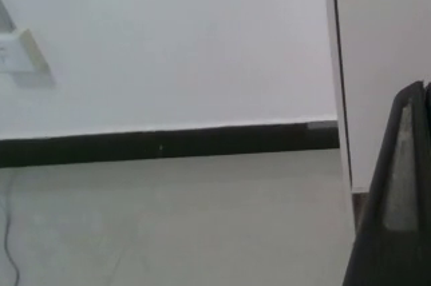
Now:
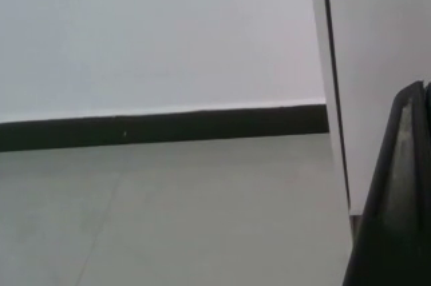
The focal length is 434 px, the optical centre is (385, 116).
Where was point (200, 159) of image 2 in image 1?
[223, 169]
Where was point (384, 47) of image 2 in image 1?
[376, 41]
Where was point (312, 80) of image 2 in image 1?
[319, 98]
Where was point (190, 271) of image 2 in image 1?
[215, 255]
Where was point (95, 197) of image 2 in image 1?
[135, 198]
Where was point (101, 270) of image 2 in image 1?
[139, 255]
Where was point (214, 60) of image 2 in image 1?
[242, 83]
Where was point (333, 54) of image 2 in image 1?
[341, 46]
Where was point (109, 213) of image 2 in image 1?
[146, 211]
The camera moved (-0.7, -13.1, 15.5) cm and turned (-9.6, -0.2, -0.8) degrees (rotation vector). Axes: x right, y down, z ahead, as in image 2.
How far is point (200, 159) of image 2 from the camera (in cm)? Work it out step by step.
Same point in image 1: (223, 169)
Lens distortion: small
Corrected for the turn = (223, 169) rotated by (9.6, 0.2, 0.8) degrees = (225, 94)
Parallax in y = 94 - 159 = -65 px
Pixels from centre = 94 - 116 = -22 px
Depth = (focal length × move down - pixels from centre × move ahead) / parallax = (434 × (-13.1) - (-22) × 15.5) / (-65) = (-5685.4 - (-341)) / (-65) = -5344.4 / (-65) = 82.2 cm
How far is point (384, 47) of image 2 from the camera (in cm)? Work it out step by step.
Same point in image 1: (376, 41)
Lens distortion: small
Corrected for the turn = (376, 41) rotated by (9.6, 0.2, 0.8) degrees = (379, -37)
Parallax in y = -37 - 47 = -84 px
Pixels from centre = -37 - 116 = -153 px
Depth = (focal length × move down - pixels from centre × move ahead) / parallax = (434 × (-13.1) - (-153) × 15.5) / (-84) = (-5685.4 - (-2371.5)) / (-84) = -3313.9 / (-84) = 39.5 cm
